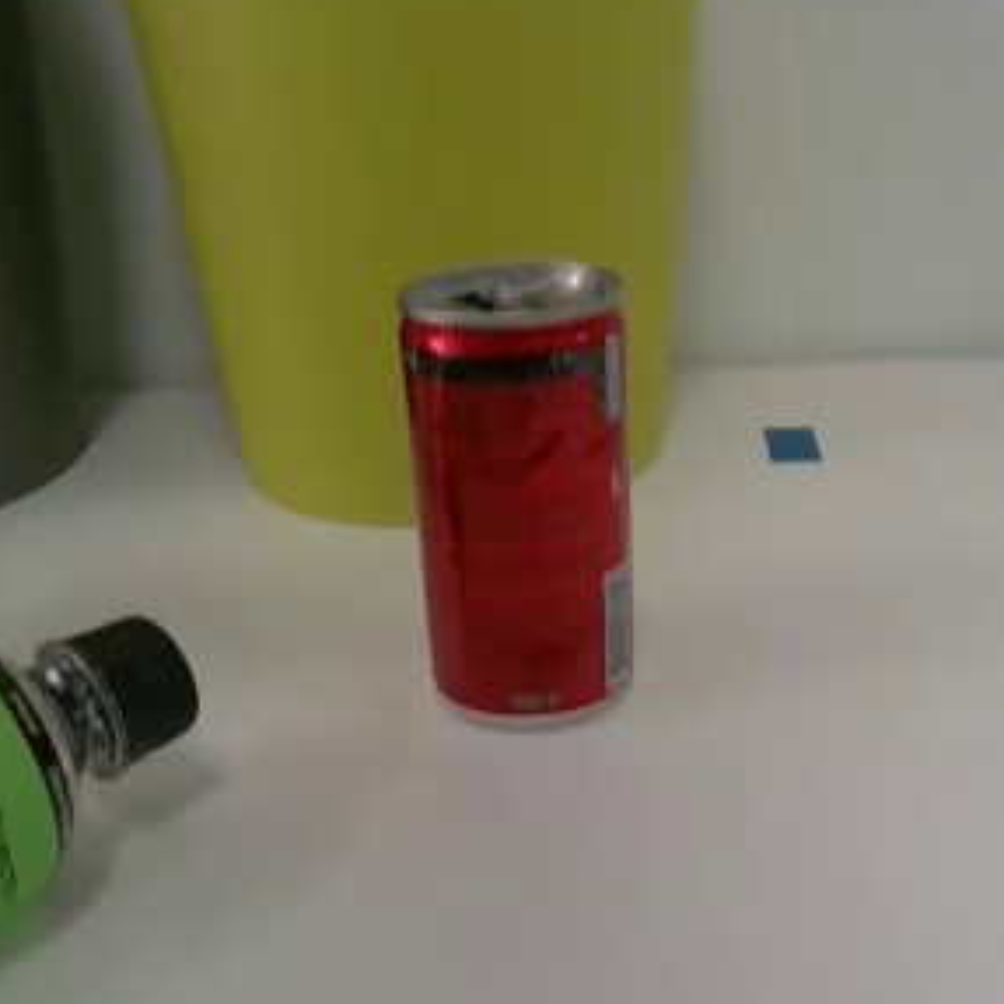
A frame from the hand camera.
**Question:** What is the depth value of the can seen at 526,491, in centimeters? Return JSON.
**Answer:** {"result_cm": 30.8}

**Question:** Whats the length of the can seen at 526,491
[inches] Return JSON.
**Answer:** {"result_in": 4.3}

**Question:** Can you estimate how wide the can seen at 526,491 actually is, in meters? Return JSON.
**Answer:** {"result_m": 0.049}

